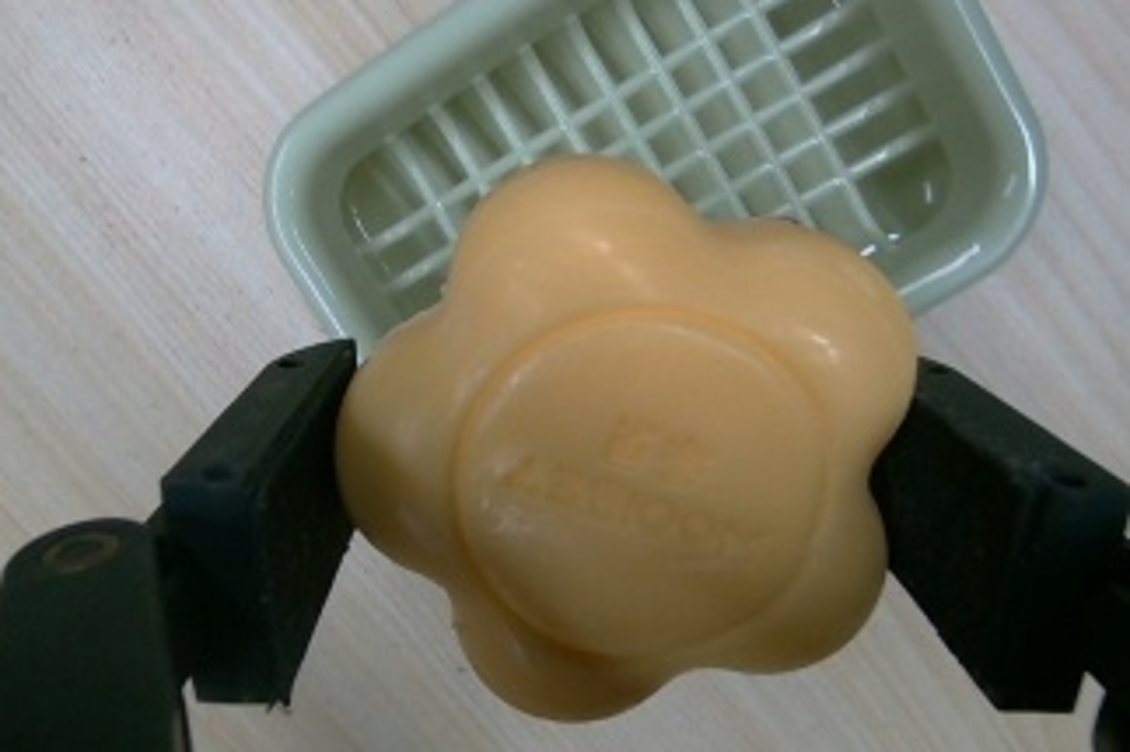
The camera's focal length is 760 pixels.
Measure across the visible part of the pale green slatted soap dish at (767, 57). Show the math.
Actual span ≈ 12.8 cm
Endpoints: (278, 151), (1021, 99)
Span in the image = √((1021 - 278)² + (151 - 99)²) = 745 px
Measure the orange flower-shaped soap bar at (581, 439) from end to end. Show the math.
Actual span ≈ 5.9 cm
Endpoints: (370, 363), (883, 548)
Span in the image = √((883 - 370)² + (548 - 363)²) = 545 px
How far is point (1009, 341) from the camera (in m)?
0.160
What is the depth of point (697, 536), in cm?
7.3
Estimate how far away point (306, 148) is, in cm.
13.7
